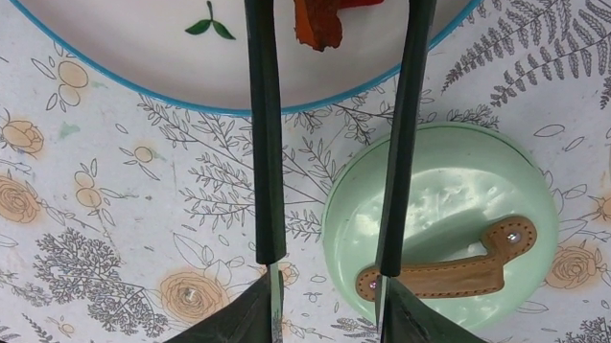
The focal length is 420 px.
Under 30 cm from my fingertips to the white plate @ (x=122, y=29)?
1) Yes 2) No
1)
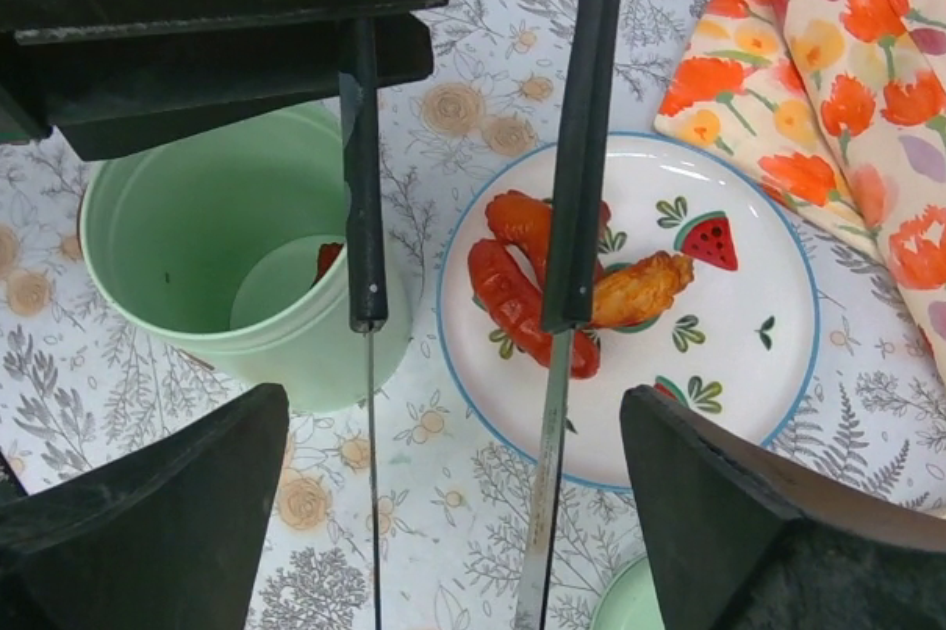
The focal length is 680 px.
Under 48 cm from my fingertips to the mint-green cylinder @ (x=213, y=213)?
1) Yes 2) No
1)
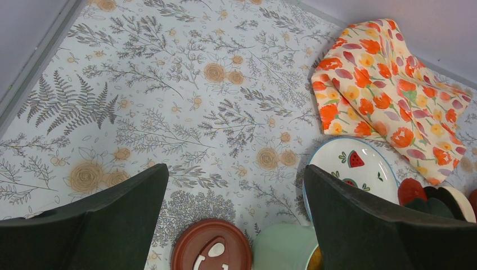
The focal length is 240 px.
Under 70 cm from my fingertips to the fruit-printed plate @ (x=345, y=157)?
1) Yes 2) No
1)
